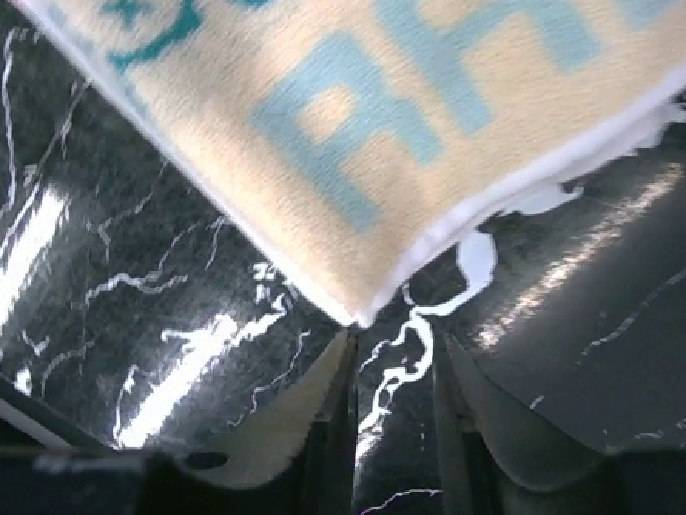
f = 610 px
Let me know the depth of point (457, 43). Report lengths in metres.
0.141
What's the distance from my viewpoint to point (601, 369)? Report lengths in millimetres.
193
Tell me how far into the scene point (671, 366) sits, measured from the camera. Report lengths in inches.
7.3
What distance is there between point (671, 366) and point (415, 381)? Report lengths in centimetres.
8.6
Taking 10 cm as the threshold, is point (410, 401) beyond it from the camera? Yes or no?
Yes.
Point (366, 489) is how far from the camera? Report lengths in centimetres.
24.2
